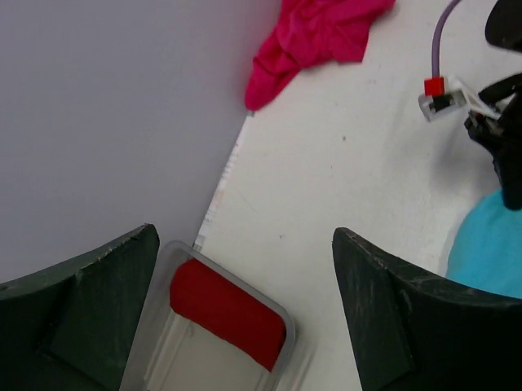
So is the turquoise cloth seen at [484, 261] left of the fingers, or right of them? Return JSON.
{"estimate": "right"}
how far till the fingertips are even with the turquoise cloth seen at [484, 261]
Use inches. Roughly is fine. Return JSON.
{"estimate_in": 4}
